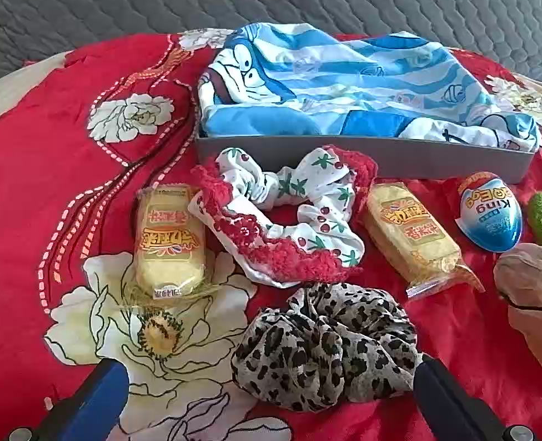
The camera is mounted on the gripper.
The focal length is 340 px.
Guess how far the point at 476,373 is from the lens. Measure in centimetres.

~14.4 centimeters

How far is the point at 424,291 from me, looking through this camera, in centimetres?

~17.3 centimeters

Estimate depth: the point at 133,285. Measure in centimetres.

~18.7 centimeters

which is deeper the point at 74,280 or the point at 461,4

The point at 461,4

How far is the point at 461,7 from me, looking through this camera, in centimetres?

~60.4 centimeters

